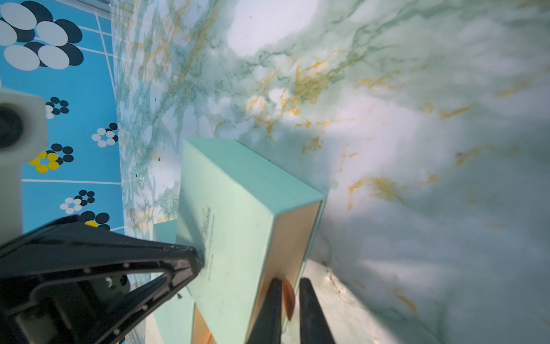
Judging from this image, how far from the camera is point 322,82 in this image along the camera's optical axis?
0.101 meters

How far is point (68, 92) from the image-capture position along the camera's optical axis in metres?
0.512

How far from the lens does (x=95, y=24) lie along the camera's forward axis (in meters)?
0.533

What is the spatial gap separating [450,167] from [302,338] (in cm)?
7.0

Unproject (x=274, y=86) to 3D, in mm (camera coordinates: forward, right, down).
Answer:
(124, 0, -48)

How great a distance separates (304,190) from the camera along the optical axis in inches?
4.01

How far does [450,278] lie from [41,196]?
28.56 inches

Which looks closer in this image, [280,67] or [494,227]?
[494,227]

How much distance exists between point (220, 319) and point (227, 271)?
0.030 metres

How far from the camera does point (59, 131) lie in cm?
50.5

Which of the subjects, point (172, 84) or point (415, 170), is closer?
point (415, 170)

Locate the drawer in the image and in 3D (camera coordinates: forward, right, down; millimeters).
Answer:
[297,238], at (96, 11, 29)

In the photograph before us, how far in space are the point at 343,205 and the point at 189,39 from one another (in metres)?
0.207

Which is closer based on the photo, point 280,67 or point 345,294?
point 345,294

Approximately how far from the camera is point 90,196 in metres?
0.541

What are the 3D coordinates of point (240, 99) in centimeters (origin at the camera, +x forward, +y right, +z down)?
(14.9, -2.4, -4.8)

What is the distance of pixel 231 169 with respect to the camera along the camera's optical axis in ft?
0.342

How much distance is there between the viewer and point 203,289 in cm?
12.5
